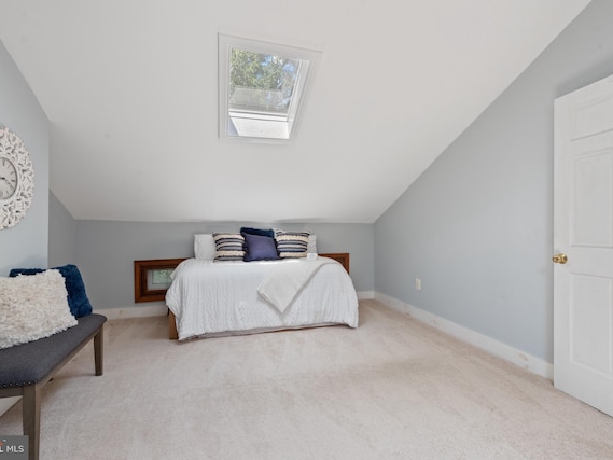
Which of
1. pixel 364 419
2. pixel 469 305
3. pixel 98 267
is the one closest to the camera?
pixel 364 419

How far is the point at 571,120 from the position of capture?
1.95 metres

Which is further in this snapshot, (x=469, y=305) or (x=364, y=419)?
(x=469, y=305)

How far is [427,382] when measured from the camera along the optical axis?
2.06 metres

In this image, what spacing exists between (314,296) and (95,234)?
8.54ft

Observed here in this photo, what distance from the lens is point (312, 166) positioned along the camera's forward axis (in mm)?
3206

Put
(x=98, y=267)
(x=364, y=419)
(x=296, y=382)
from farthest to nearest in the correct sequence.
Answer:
(x=98, y=267) → (x=296, y=382) → (x=364, y=419)

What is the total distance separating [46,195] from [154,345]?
1.47 m

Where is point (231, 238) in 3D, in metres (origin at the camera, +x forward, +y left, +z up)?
(3.59, 0.88, -0.10)

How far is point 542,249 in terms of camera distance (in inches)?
87.6

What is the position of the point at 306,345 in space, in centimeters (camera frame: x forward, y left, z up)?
(272, 0, -101)

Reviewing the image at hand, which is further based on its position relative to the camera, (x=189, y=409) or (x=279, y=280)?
(x=279, y=280)

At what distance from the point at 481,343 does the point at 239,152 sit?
2728 mm

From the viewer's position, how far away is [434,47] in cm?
220

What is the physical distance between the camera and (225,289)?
9.45 ft

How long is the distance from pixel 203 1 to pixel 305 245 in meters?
2.64

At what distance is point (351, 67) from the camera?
7.51 feet

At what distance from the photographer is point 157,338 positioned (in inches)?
113

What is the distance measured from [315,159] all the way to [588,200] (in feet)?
6.83

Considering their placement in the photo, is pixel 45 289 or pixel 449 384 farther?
pixel 449 384

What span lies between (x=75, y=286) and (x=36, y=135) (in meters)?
1.11

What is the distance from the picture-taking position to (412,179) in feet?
11.8

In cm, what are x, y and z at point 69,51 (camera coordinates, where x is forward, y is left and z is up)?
(195, 153, 115)
